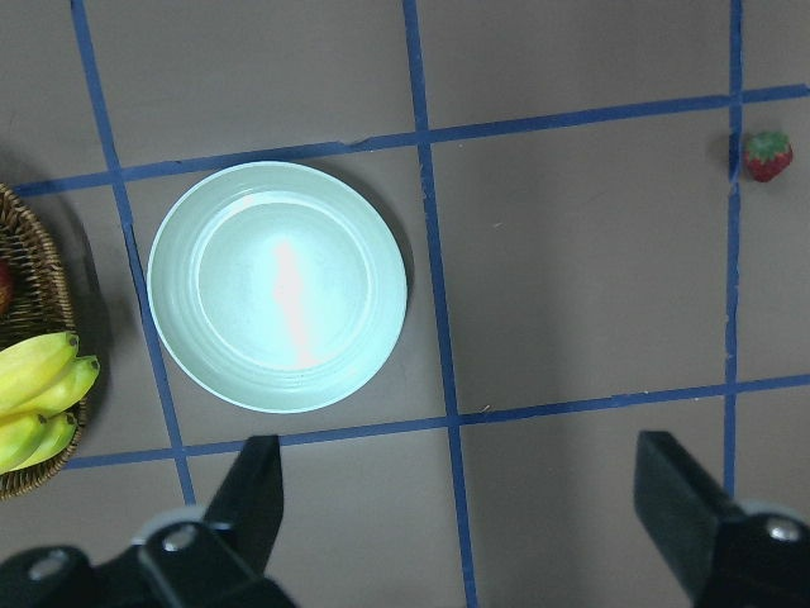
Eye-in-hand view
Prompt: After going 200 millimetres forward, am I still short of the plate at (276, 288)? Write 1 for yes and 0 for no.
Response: 1

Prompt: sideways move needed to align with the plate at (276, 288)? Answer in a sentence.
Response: The left-right offset of the plate at (276, 288) with respect to the end effector is 0.129 metres to the left.

